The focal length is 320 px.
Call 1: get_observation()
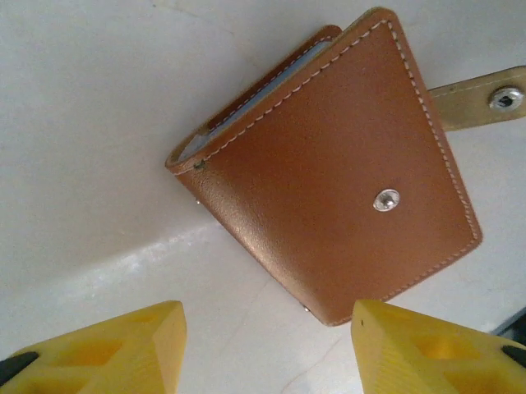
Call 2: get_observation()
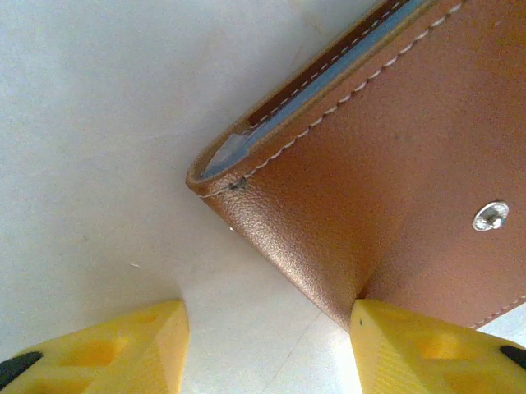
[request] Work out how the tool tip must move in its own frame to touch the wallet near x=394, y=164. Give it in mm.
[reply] right: 29 millimeters, up: 47 millimeters, forward: 1 millimeter
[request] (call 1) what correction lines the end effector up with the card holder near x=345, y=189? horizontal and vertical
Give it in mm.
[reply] right: 25 millimeters, up: 29 millimeters
